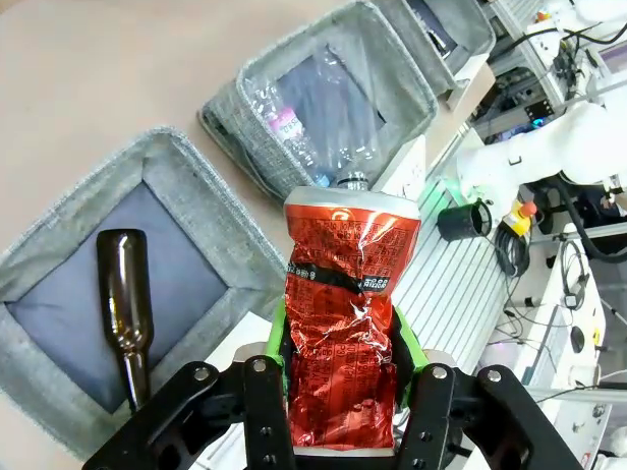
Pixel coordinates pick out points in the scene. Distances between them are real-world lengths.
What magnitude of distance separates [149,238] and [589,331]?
4.451ft

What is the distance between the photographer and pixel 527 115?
1.707 m

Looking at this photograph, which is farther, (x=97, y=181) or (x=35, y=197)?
(x=35, y=197)

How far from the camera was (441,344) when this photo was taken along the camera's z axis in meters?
0.776

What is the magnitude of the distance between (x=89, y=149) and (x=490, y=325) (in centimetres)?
95.4

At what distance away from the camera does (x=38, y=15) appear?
0.326 meters

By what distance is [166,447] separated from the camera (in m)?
0.083

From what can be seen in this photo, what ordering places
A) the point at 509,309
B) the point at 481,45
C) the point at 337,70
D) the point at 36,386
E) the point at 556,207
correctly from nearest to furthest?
the point at 36,386 < the point at 337,70 < the point at 481,45 < the point at 509,309 < the point at 556,207

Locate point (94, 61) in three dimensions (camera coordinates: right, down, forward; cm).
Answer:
(-27.4, -21.7, 36.9)

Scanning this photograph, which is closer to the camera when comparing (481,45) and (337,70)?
(337,70)

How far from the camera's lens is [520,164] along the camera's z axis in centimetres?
73.4

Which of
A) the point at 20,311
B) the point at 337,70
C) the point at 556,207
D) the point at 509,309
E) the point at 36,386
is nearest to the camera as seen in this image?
the point at 36,386

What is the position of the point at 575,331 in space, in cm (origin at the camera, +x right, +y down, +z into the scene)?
(82.3, 30.2, 92.8)

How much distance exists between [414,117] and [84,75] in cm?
48.5

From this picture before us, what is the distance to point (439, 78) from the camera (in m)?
0.586

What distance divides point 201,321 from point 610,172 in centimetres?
74.6

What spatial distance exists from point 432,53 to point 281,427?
62.8 centimetres

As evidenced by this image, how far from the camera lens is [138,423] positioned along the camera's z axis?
0.084m

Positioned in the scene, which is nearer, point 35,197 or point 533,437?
point 533,437

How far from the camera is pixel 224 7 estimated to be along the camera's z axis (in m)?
0.465

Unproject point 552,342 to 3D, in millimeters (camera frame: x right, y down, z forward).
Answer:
(659, 297, 843)

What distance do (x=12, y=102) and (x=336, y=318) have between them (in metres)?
0.453

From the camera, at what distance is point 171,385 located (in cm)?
10.0
